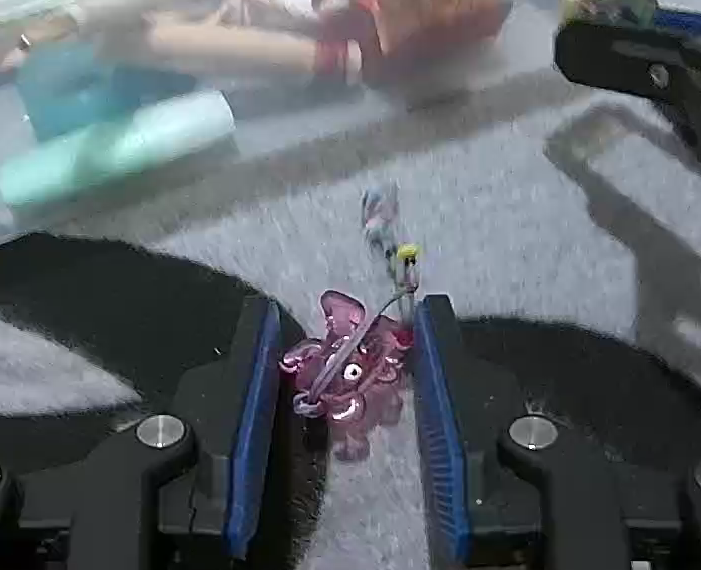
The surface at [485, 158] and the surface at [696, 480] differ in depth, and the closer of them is the surface at [696, 480].
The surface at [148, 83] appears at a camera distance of fourteen centimetres.
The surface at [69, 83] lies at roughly thirteen centimetres from the camera.
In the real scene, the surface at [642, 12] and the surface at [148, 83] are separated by fifteen centimetres, point to point.
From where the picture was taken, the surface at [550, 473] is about seven centimetres away.
